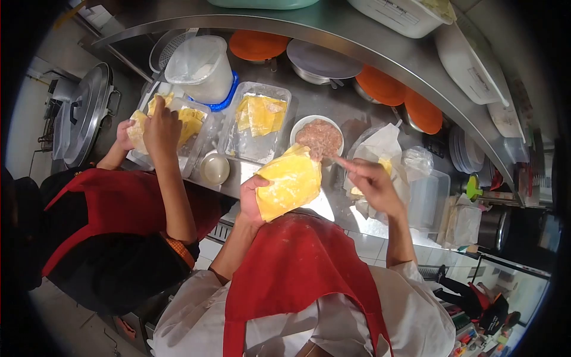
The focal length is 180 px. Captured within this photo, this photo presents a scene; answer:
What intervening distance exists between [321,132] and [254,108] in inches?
8.67

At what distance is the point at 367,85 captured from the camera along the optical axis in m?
0.452

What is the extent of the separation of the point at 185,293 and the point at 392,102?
71.1 cm

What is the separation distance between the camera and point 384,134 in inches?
17.52

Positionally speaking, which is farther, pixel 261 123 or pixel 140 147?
pixel 261 123

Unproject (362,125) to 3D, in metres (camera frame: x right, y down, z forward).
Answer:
(0.251, -0.184, 0.561)

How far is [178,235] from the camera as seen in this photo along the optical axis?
12.29 inches

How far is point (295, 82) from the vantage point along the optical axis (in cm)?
62.2

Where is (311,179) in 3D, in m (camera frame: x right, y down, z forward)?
(0.047, -0.001, 0.354)

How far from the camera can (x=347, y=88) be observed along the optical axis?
0.615m

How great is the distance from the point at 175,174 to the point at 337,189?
0.449m

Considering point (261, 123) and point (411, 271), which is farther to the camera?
point (261, 123)

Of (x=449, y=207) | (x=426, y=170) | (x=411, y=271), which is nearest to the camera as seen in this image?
(x=411, y=271)

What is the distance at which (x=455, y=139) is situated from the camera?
1.722 ft

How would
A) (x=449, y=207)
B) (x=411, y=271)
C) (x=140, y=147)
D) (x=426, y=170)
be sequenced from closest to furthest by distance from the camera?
(x=411, y=271), (x=140, y=147), (x=426, y=170), (x=449, y=207)

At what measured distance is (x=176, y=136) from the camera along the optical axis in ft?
0.996

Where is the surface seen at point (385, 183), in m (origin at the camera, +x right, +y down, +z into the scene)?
(0.161, 0.006, 0.272)

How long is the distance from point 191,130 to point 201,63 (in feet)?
0.705

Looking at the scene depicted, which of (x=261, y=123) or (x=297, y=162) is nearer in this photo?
(x=297, y=162)

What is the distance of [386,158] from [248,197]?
1.349 ft

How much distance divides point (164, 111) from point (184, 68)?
21.4 centimetres

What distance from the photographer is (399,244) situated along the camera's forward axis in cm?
30.5

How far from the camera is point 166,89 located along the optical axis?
505mm
